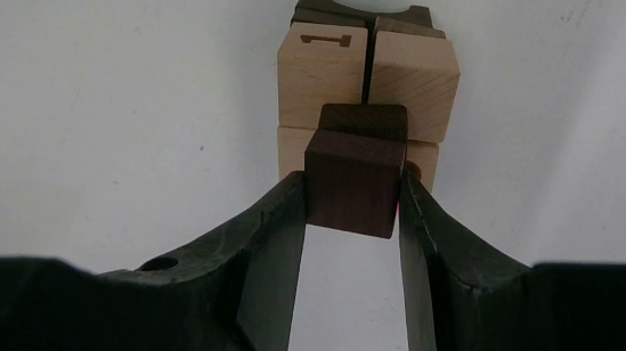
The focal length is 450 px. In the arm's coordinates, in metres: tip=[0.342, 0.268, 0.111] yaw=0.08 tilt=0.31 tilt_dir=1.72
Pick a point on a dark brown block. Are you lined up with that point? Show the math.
Dark brown block: pixel (356, 166)
Where the gripper would land: (352, 179)
Offset right in the image: about 0.003 m
Offset up in the image: about 0.011 m
Image right, in the arm's axes = (cos(yaw), sin(yaw)) = (cos(0.08), sin(0.08)) = (0.997, 0.080)
Image up, in the arm's axes = (-sin(yaw), cos(yaw)) = (-0.080, 0.997)
Move = offset right * image right + offset up * image up = 0.003 * (0.997, 0.080) + 0.011 * (-0.080, 0.997) = (0.002, 0.011) m
Goal = tip + move = (0.342, 0.268) + (0.002, 0.011) = (0.344, 0.279) m
Length of the move = sqrt(0.002^2 + 0.011^2) = 0.011 m
Lined up (within 0.02 m)? 0.011 < 0.02, so yes
